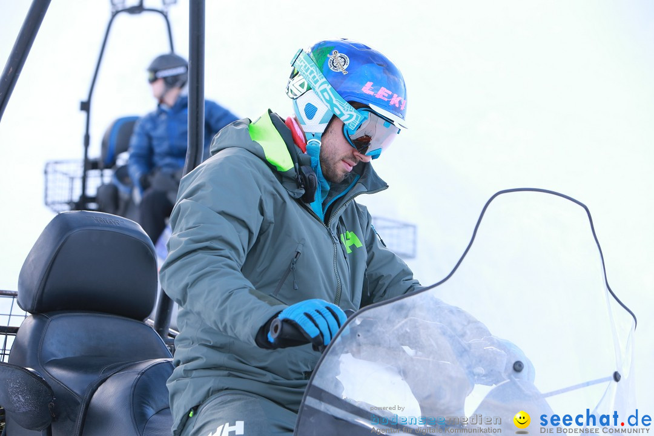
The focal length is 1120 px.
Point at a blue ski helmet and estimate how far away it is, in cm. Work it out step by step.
Pixel: (345, 85)
Endpoints: (289, 82), (406, 91)
Apparent size = √((406 - 289)² + (91 - 82)²) = 117 px
Physical size ≈ 26.6 cm
Depth = focal length · physical size / apparent size = 1120 · 26.6 / 117 = 254.6 cm
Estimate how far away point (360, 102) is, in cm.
251.6
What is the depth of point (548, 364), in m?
1.986
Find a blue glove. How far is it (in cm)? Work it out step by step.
Pixel: (313, 320)
Endpoints: (277, 317), (344, 322)
Apparent size = √((344 - 277)² + (322 - 317)²) = 67 px
Physical size ≈ 11.8 cm
Depth = focal length · physical size / apparent size = 1120 · 11.8 / 67 = 197.3 cm
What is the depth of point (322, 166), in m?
2.614
